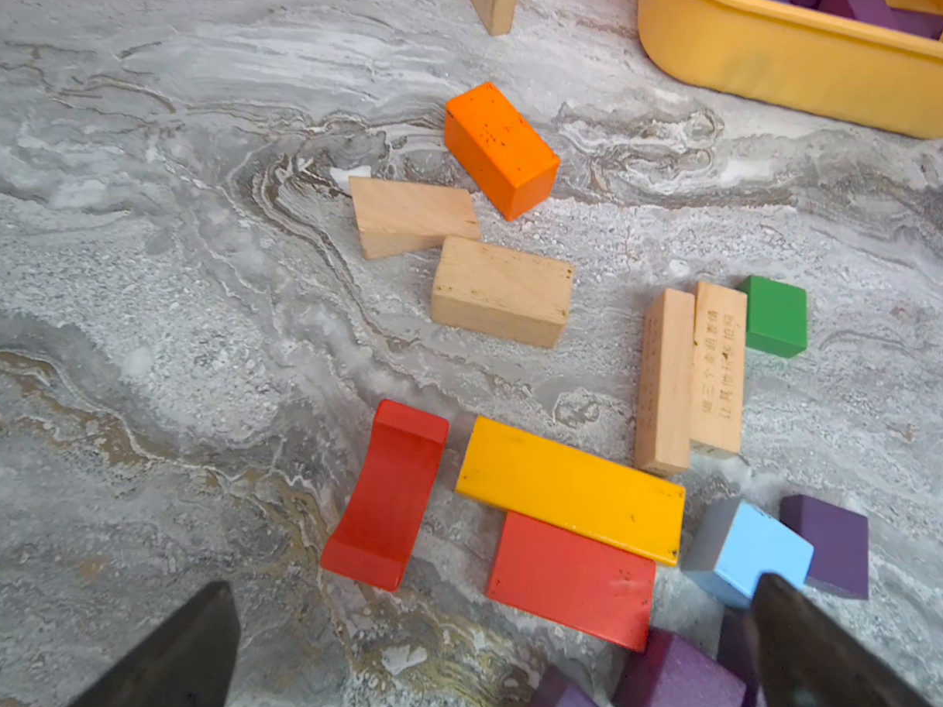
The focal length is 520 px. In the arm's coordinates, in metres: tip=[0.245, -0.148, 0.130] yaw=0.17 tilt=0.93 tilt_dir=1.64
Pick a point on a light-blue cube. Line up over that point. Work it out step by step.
Light-blue cube: at (746, 543)
Going straight down, the gripper lands at: (455, 589)
Gap right in the image: about 0.105 m
Gap up in the image: about 0.014 m
Image right, in the arm's axes = (cos(yaw), sin(yaw)) = (cos(0.17), sin(0.17)) = (0.986, 0.169)
Image up, in the arm's axes = (-sin(yaw), cos(yaw)) = (-0.169, 0.986)
Move = gap right * image right + gap up * image up = 0.105 * (0.986, 0.169) + 0.014 * (-0.169, 0.986) = (0.101, 0.032) m
Target = tip + move = (0.245, -0.148) + (0.101, 0.032) = (0.346, -0.116) m
Length of the move = sqrt(0.101^2 + 0.032^2) = 0.106 m
Lined up before the move (within 0.02 m)? 0.106 >= 0.02, so no
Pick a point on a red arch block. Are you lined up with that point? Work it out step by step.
Red arch block: at (369, 547)
Going straight down, the gripper lands at: (455, 589)
Gap right in the image: about -0.032 m
Gap up in the image: about 0.013 m
Image right, in the arm's axes = (cos(yaw), sin(yaw)) = (cos(0.17), sin(0.17)) = (0.986, 0.169)
Image up, in the arm's axes = (-sin(yaw), cos(yaw)) = (-0.169, 0.986)
Move = gap right * image right + gap up * image up = -0.032 * (0.986, 0.169) + 0.013 * (-0.169, 0.986) = (-0.034, 0.007) m
Target = tip + move = (0.245, -0.148) + (-0.034, 0.007) = (0.211, -0.141) m
Length of the move = sqrt((-0.034)^2 + 0.007^2) = 0.035 m
Lined up (within 0.02 m)? 0.035 >= 0.02, so no
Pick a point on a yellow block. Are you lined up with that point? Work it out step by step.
Yellow block: at (524, 473)
Going straight down, the gripper lands at: (455, 589)
Gap right in the image: about 0.025 m
Gap up in the image: about 0.039 m
Image right, in the arm's axes = (cos(yaw), sin(yaw)) = (cos(0.17), sin(0.17)) = (0.986, 0.169)
Image up, in the arm's axes = (-sin(yaw), cos(yaw)) = (-0.169, 0.986)
Move = gap right * image right + gap up * image up = 0.025 * (0.986, 0.169) + 0.039 * (-0.169, 0.986) = (0.018, 0.043) m
Target = tip + move = (0.245, -0.148) + (0.018, 0.043) = (0.263, -0.105) m
Length of the move = sqrt(0.018^2 + 0.043^2) = 0.047 m
Lined up (within 0.02 m)? 0.047 >= 0.02, so no
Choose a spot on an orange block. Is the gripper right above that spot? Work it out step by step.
Orange block: at (493, 141)
Going straight down, the gripper lands at: (455, 589)
Gap right in the image: about 0.011 m
Gap up in the image: about 0.186 m
Image right, in the arm's axes = (cos(yaw), sin(yaw)) = (cos(0.17), sin(0.17)) = (0.986, 0.169)
Image up, in the arm's axes = (-sin(yaw), cos(yaw)) = (-0.169, 0.986)
Move = gap right * image right + gap up * image up = 0.011 * (0.986, 0.169) + 0.186 * (-0.169, 0.986) = (-0.021, 0.185) m
Target = tip + move = (0.245, -0.148) + (-0.021, 0.185) = (0.224, 0.037) m
Length of the move = sqrt((-0.021)^2 + 0.185^2) = 0.186 m
Lined up (within 0.02 m)? 0.186 >= 0.02, so no
